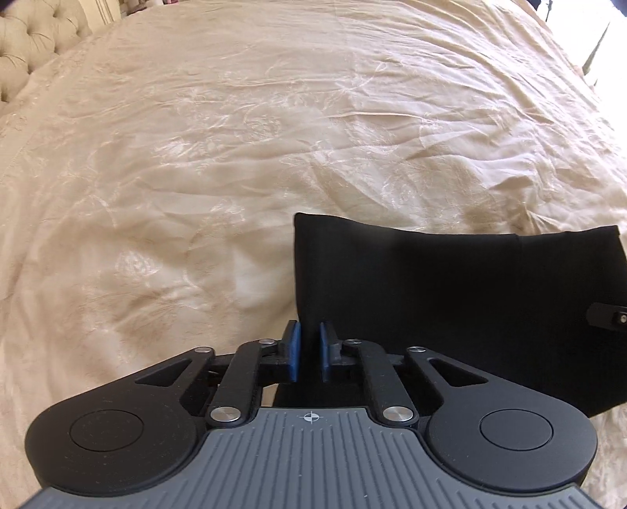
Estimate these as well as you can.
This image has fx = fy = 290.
Measured from the camera, the closer of pixel (x=364, y=222) and pixel (x=206, y=34) is pixel (x=364, y=222).
Measured from the camera, the closer of pixel (x=201, y=105) and pixel (x=405, y=139) is pixel (x=405, y=139).
Measured from the camera, the closer of pixel (x=102, y=202) and pixel (x=223, y=347) is pixel (x=223, y=347).
Pixel (x=364, y=222) and pixel (x=102, y=202) sit about 12 in from each other.
From the viewpoint of this photo, pixel (x=347, y=87) is 13 in away.
